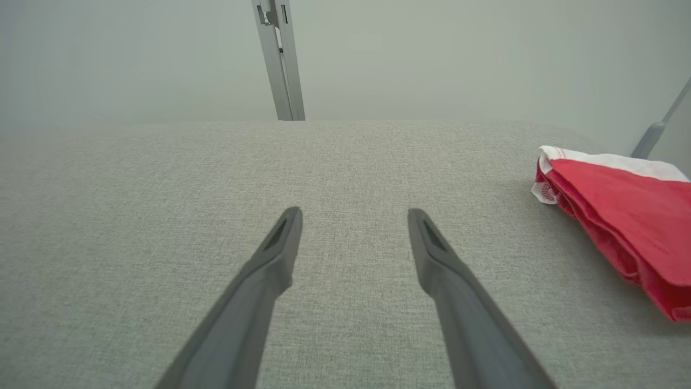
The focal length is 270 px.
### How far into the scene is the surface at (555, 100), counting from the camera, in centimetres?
63.7 centimetres

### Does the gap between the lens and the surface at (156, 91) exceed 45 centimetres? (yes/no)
Yes

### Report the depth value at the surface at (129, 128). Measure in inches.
16.7 inches

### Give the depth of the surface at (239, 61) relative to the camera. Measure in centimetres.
63.1 centimetres

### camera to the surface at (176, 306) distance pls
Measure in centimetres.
17.3 centimetres

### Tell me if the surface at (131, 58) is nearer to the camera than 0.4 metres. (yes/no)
No

